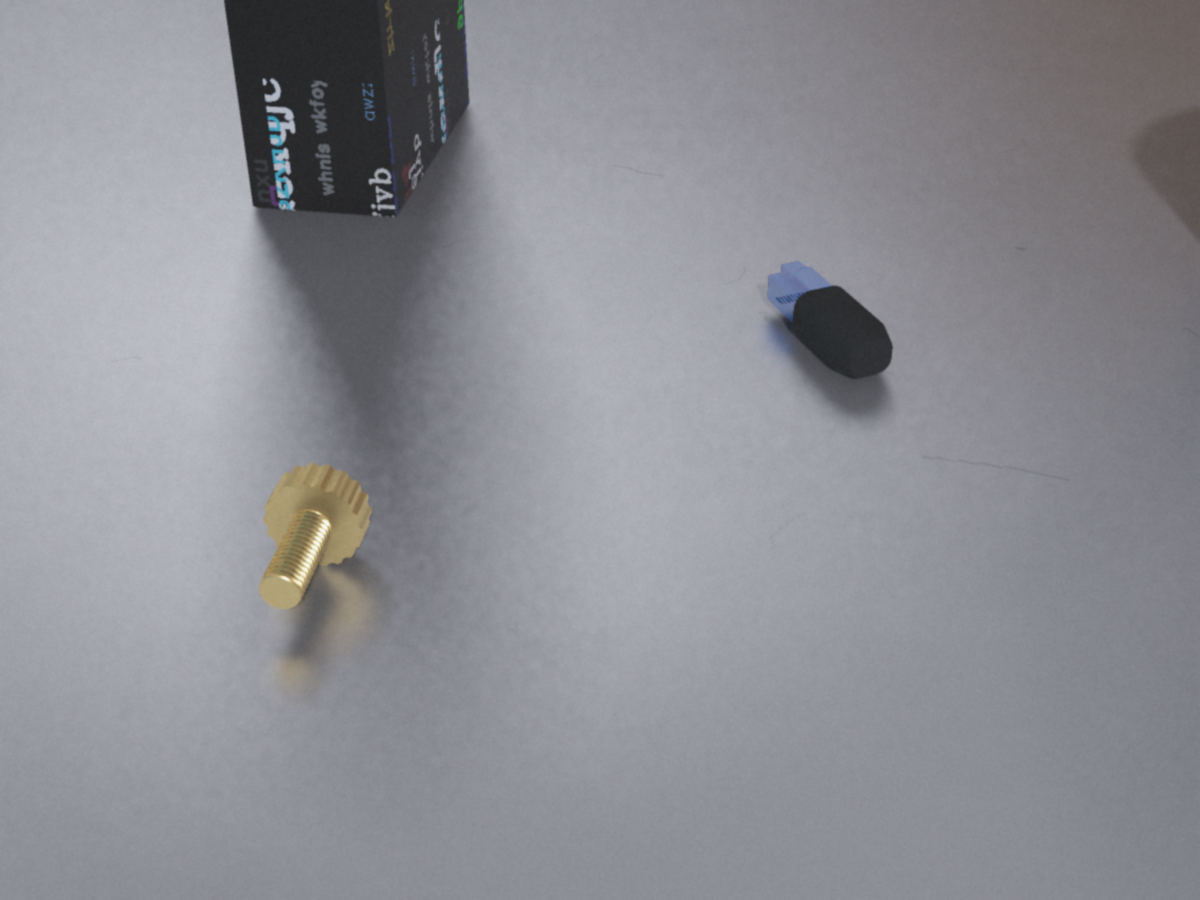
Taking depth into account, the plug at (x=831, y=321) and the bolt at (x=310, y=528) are 133 mm apart.
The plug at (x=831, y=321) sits 355 mm from the camera.
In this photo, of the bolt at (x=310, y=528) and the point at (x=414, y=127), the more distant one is the point at (x=414, y=127).
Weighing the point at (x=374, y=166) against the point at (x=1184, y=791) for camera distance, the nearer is the point at (x=1184, y=791).
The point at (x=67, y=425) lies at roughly 342 mm from the camera.
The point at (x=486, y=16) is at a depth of 572 mm.
